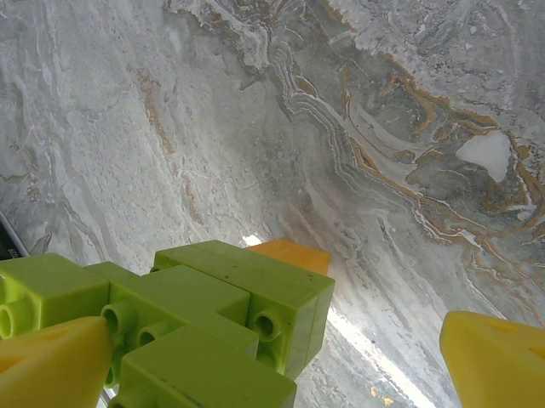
Point (375, 323) — depth? Use a full sentence.

Measured from the camera, point (375, 323) is 167 millimetres away.

Tell me the distance from the viewpoint to point (310, 391). Use a full sentence.

The distance from the camera to point (310, 391) is 185 millimetres.

How far off is point (429, 121) from whoever took this picture? Use a full sentence.

In camera coordinates, point (429, 121) has a depth of 152 millimetres.

Would you say point (500, 299) is behind point (199, 123), depth-wise, from the camera's view? (yes/no)

no

How far off is point (364, 221) from whoever took this picture? Use a full sentence.

From where the picture was taken, point (364, 221) is about 168 millimetres away.

Say the depth of point (199, 188). Use a full sentence.

Point (199, 188) appears at a camera distance of 219 millimetres.

